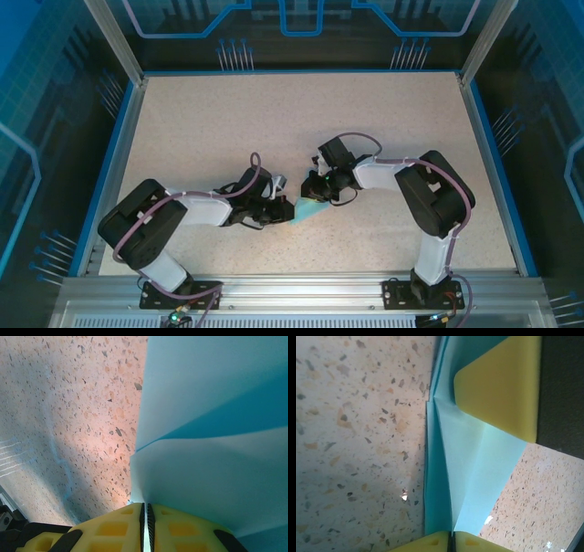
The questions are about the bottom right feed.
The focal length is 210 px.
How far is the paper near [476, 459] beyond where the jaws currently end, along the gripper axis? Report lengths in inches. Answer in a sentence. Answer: Ignoring sideways offset, the paper near [476, 459] is ahead of the fingertips along the gripper's axis by 1.3 inches.
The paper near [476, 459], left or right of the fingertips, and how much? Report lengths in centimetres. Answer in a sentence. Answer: The horizontal offset in the image from the tool tip to the paper near [476, 459] is 1.3 centimetres to the right.
